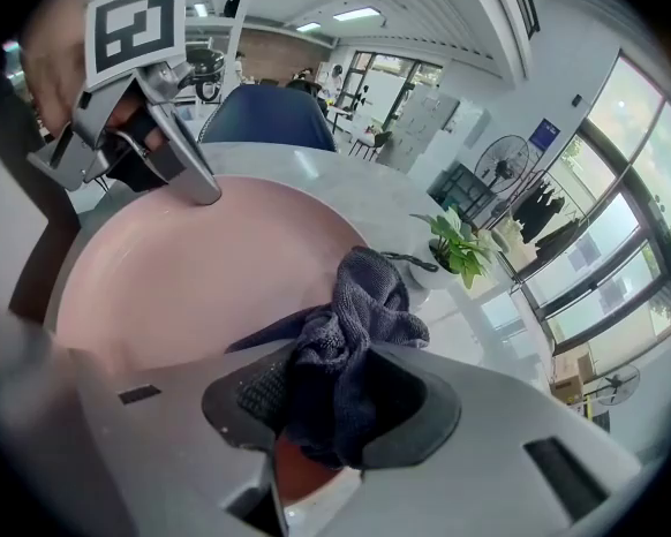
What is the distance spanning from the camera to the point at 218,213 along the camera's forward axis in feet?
0.479

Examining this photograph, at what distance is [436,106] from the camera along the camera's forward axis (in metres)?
1.846

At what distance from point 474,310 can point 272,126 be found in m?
0.684

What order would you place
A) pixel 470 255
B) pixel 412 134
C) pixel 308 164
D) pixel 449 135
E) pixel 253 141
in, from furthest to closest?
1. pixel 412 134
2. pixel 449 135
3. pixel 253 141
4. pixel 308 164
5. pixel 470 255

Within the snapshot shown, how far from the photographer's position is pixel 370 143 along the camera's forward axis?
272.2cm

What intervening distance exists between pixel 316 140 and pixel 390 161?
10.115 feet

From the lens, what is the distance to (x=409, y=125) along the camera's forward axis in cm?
232.4

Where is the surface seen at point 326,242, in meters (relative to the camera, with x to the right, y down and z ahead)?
(-0.009, -0.026, 0.172)

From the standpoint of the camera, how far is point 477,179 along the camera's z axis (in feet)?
6.422

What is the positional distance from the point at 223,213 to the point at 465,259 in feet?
0.782

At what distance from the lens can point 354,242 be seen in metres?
0.164

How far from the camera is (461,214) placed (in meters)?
2.302

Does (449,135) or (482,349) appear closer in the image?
(482,349)

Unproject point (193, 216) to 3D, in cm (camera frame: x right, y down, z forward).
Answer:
(-13.6, -4.8, 13.3)

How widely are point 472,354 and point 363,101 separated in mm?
5722

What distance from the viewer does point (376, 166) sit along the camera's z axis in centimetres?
38.9

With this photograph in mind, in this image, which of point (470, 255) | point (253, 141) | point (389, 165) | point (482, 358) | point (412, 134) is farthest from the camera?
point (389, 165)

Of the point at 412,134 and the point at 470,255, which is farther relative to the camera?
the point at 412,134

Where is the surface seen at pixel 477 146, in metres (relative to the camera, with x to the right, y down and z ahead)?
(2.264, -1.871, 1.895)

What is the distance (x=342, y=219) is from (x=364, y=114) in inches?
200.75

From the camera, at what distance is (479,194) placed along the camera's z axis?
2.047 m

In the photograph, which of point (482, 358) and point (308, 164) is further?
point (308, 164)

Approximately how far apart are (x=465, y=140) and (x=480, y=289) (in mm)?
3004
